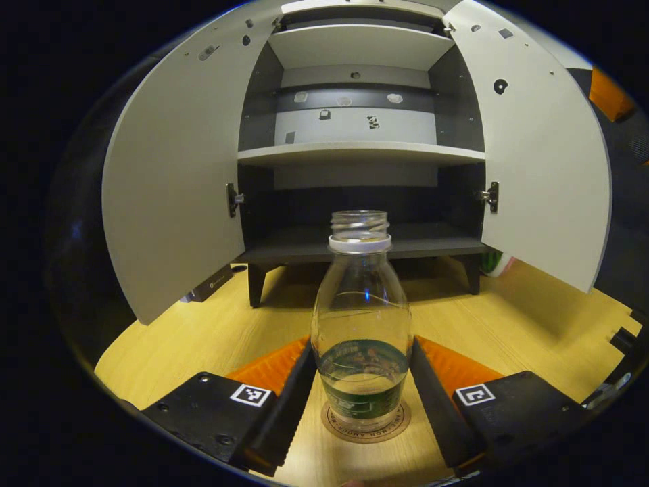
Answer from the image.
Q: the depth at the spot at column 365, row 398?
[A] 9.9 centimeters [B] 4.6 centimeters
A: [A]
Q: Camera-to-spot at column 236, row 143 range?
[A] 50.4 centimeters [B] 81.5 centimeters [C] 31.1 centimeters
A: [C]
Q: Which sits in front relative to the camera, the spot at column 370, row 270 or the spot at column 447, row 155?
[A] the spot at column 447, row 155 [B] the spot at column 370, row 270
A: [B]
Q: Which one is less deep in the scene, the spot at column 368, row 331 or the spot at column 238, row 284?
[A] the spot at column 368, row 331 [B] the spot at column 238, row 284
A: [A]
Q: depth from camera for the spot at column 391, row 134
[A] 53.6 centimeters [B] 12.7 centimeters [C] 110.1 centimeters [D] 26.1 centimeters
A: [A]
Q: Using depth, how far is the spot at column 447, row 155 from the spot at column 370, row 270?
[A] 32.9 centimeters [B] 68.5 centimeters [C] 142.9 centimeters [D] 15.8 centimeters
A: [A]
